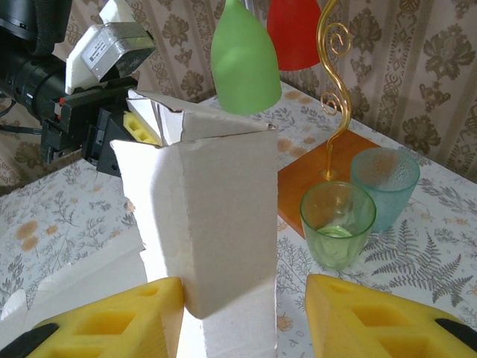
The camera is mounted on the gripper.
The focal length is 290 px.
Estimate the offset from the camera to the green tumbler in inches, expressed along x right, y down, z forward.
Answer:
0.1, -4.9, 12.3
